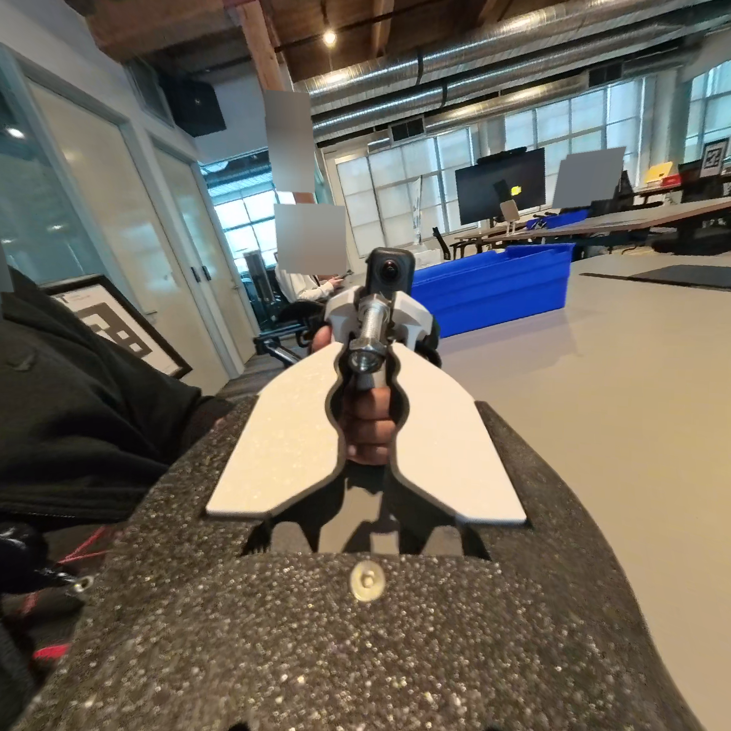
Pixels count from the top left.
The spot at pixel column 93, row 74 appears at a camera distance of 228 cm.
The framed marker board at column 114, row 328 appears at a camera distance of 72 cm.
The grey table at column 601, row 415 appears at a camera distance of 26 cm.
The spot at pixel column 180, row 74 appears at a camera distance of 336 cm.
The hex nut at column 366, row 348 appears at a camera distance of 14 cm.
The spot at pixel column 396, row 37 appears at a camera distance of 379 cm.
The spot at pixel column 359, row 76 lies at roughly 381 cm from the camera.
